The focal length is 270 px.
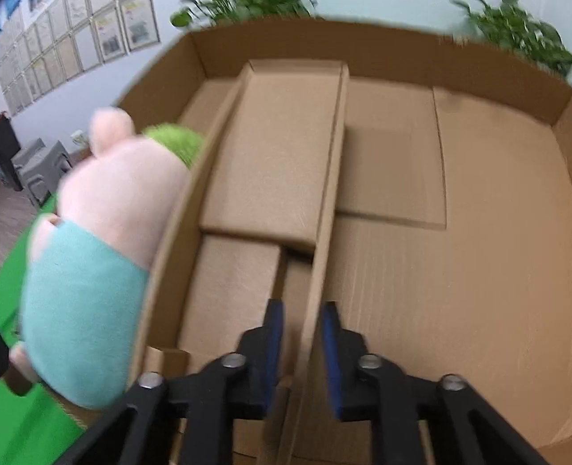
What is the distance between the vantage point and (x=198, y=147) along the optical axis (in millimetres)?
174

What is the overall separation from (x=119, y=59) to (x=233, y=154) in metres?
1.610

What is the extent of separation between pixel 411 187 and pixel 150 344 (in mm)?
210

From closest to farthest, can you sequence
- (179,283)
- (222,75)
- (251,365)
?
(251,365) < (179,283) < (222,75)

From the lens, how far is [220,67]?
28.5 centimetres

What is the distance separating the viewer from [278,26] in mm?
230

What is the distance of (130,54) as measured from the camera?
42.30 inches

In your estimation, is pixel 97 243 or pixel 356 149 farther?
pixel 356 149

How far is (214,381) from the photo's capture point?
2.72 inches

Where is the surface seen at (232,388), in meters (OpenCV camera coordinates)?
(-0.017, 0.046, 0.071)

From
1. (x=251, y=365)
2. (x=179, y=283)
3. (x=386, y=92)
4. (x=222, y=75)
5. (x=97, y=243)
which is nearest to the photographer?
(x=251, y=365)

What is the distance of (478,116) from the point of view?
0.716 ft

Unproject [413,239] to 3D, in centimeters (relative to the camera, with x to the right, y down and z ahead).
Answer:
(9.1, 0.5, 18.1)

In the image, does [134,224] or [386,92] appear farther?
[386,92]

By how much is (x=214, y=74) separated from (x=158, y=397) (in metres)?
0.341

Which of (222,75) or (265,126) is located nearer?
(265,126)

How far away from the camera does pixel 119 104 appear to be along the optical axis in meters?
0.180

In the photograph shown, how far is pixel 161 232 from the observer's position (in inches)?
5.92

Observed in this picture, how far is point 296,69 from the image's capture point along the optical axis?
19.1 centimetres

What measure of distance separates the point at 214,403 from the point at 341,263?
0.444ft

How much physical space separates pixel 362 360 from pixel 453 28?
3.808 feet

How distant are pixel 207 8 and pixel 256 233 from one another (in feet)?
3.388

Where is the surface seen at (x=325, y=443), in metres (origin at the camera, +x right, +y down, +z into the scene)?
(0.022, 0.129, 0.129)
